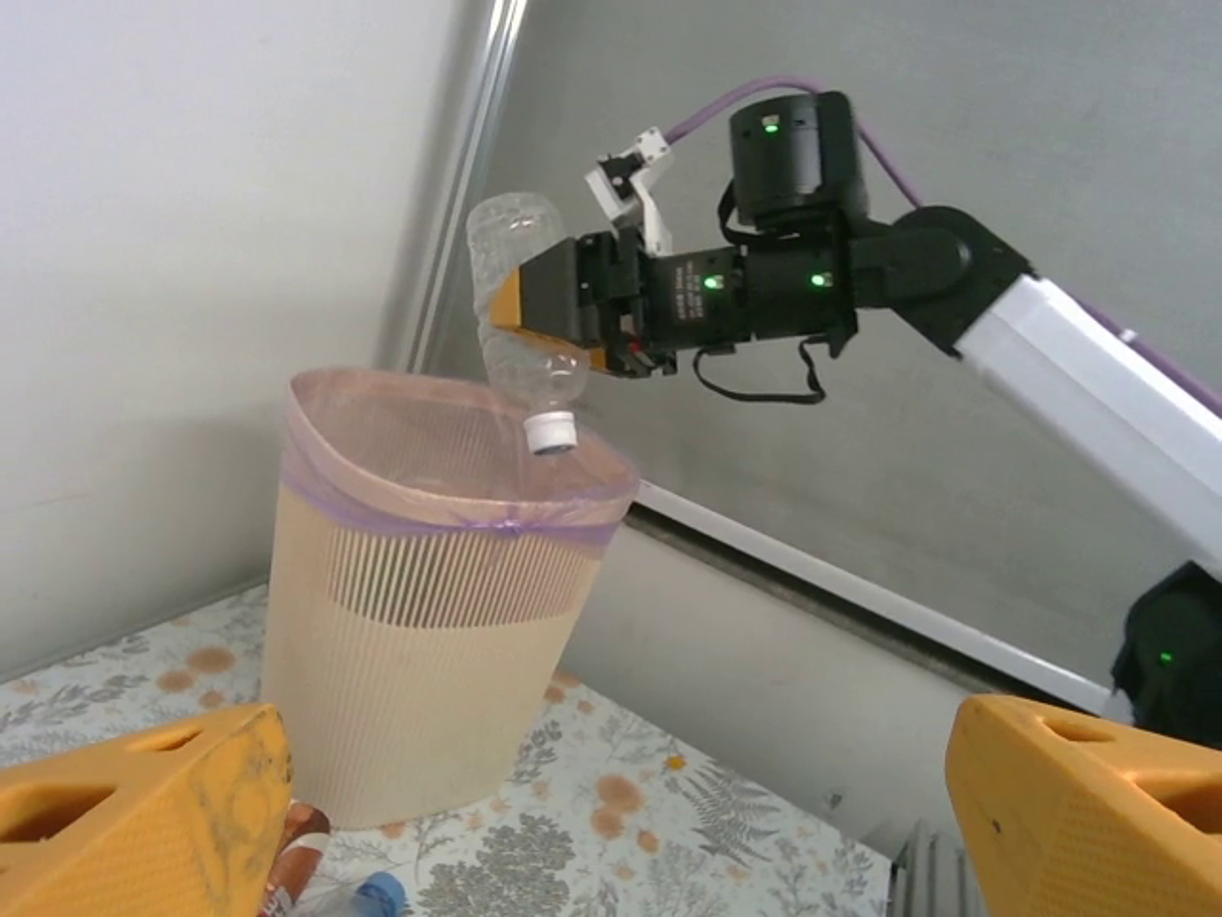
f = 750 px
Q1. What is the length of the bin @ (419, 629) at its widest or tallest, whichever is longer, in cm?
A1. 37.2cm

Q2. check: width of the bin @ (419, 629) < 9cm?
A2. No

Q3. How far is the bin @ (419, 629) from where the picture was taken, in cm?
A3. 50.8cm

